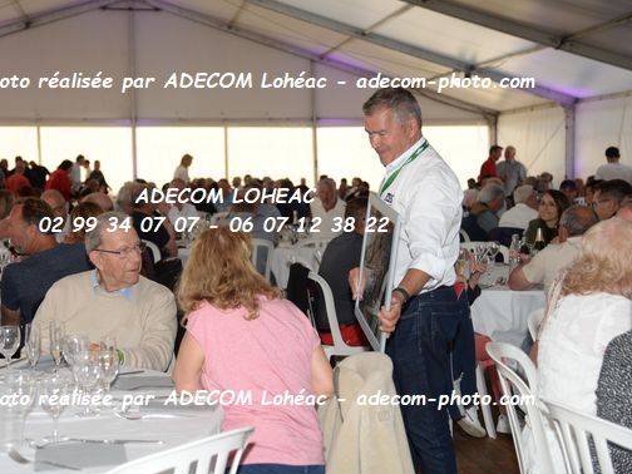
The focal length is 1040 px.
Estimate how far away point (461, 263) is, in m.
6.160
